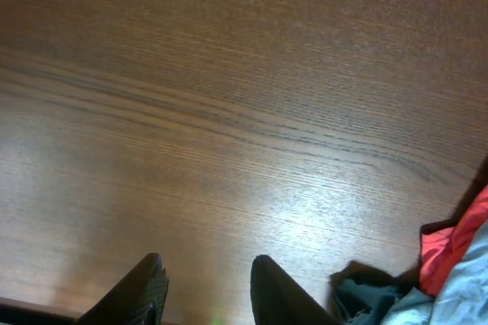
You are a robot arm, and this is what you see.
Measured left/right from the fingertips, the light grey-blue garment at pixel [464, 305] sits 236 mm right.
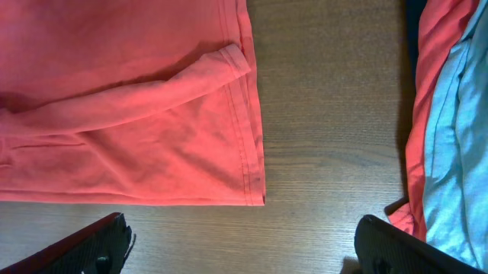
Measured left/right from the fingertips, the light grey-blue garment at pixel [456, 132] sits 188 mm right.
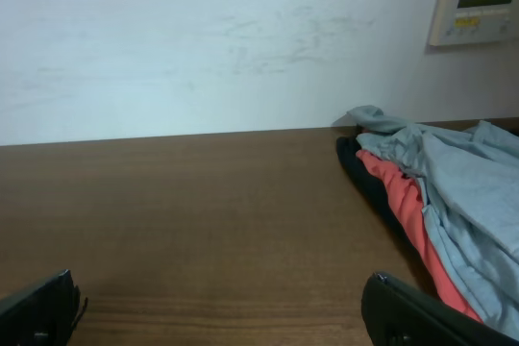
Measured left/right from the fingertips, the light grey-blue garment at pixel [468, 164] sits 278 mm right.
